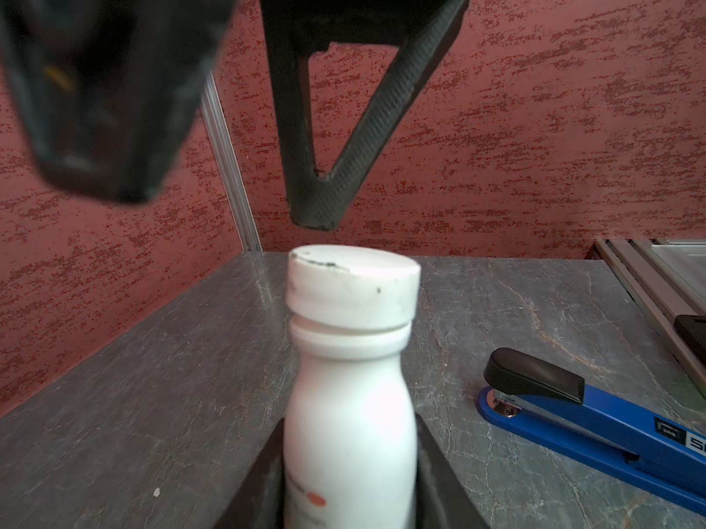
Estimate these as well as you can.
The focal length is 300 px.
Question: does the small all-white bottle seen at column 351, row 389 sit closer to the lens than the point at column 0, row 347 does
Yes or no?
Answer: Yes.

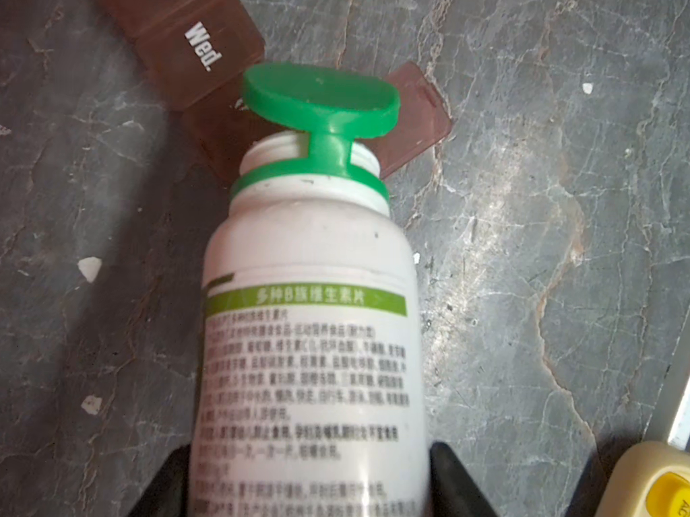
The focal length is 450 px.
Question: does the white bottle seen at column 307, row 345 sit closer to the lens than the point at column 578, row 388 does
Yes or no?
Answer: Yes.

